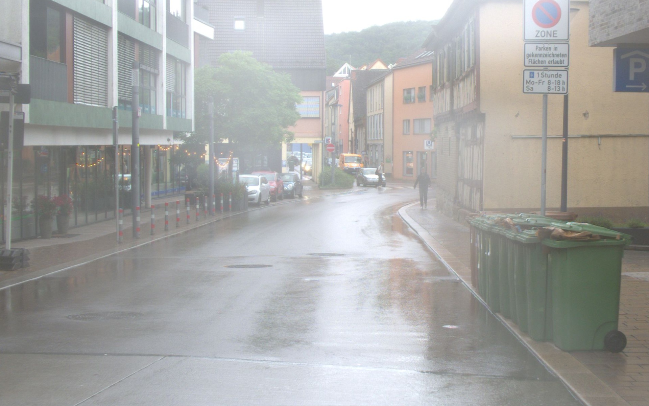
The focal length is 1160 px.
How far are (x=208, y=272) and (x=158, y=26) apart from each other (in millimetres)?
22261

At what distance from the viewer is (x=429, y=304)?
49.9 feet

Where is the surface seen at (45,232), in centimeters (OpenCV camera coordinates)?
(-740, 89, 3094)

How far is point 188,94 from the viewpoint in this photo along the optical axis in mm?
46014

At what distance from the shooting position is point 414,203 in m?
15.4

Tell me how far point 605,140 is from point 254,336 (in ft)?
67.3

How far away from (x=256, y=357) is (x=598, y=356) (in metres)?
3.05

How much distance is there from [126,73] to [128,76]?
171mm

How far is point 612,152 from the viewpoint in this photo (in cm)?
3001

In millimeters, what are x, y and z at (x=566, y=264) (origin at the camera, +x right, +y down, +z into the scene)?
(2197, 588, 10449)

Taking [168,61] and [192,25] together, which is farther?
[192,25]

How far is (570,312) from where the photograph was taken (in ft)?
34.1

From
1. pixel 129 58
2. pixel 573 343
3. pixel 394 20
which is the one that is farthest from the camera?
pixel 129 58

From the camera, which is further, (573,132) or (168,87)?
(168,87)

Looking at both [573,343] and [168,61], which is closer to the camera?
[573,343]

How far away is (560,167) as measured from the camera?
30074 millimetres

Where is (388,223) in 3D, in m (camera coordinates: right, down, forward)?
(0.87, 0.33, 15.30)

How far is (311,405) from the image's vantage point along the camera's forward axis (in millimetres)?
8111

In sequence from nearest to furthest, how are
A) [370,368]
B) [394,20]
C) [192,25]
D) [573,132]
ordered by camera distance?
[370,368], [394,20], [573,132], [192,25]

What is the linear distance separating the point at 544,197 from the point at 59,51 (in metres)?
12.9

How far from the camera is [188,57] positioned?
44.9 meters

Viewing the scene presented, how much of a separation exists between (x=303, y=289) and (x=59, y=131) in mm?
13388

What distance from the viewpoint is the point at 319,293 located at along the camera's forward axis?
1595 centimetres
